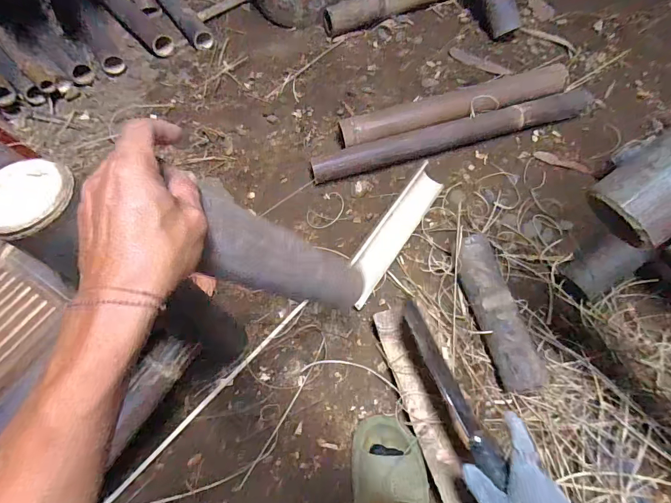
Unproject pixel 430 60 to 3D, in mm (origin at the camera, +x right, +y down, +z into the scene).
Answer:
(266, -533, 1003)

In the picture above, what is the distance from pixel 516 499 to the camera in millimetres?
433

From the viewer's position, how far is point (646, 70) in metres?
0.956

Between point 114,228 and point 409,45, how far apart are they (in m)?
1.062

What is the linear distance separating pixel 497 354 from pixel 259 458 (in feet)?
1.399

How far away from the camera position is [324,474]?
0.622 metres

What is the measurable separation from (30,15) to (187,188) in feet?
4.346

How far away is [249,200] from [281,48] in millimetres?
527

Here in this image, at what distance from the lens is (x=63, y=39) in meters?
1.084

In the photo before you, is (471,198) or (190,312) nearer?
(190,312)

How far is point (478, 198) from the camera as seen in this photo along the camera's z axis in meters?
0.814

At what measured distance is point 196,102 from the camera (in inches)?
39.45

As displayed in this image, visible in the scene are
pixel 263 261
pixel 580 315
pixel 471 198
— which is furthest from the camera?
pixel 471 198

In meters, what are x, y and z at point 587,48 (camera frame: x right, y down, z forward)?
(0.704, -0.568, 0.996)

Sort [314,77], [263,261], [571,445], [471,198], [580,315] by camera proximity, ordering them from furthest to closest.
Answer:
[314,77] → [471,198] → [580,315] → [571,445] → [263,261]

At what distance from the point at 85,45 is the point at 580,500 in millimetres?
1546

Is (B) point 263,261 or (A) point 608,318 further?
(A) point 608,318

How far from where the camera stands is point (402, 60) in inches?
40.15

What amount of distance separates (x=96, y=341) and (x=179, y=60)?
108.7 centimetres

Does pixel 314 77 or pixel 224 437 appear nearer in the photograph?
pixel 224 437

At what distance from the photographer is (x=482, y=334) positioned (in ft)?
2.240

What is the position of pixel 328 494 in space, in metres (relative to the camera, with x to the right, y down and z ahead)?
(-0.009, 0.371, 0.612)

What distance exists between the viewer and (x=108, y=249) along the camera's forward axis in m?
0.217
